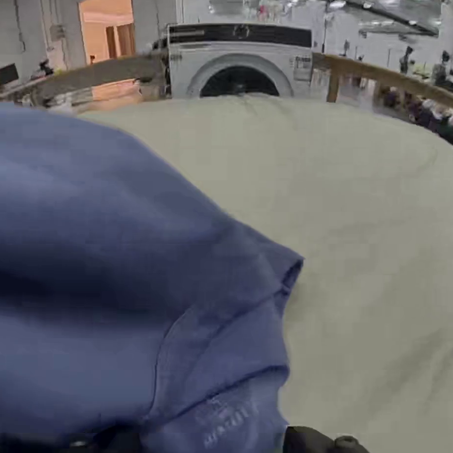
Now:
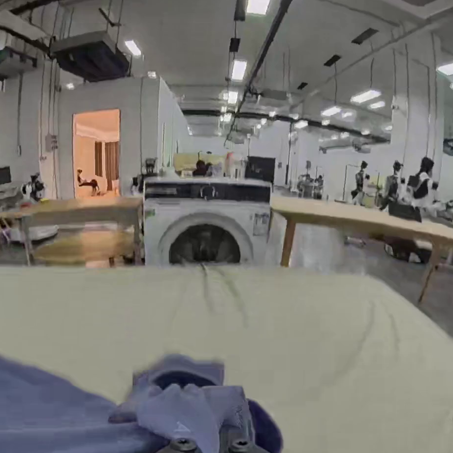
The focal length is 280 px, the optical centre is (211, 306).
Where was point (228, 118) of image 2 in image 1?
out of view
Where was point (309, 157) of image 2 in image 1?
[348, 37]
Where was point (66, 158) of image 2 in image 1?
[75, 45]
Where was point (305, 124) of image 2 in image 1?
[342, 4]
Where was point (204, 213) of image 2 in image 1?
[238, 54]
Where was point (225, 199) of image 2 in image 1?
[261, 41]
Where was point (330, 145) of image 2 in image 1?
[371, 30]
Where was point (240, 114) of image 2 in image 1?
out of view
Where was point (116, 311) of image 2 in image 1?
[144, 120]
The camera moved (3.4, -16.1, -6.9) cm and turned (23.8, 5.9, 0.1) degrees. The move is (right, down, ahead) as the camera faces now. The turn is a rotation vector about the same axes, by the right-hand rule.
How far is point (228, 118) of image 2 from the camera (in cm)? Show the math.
In image 1: out of view, so can't triangulate
Depth ≈ 658.5 cm
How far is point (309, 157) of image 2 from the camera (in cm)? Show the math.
In image 1: (348, 37)
Lens distortion: too large to triangulate
Depth ≈ 666.2 cm
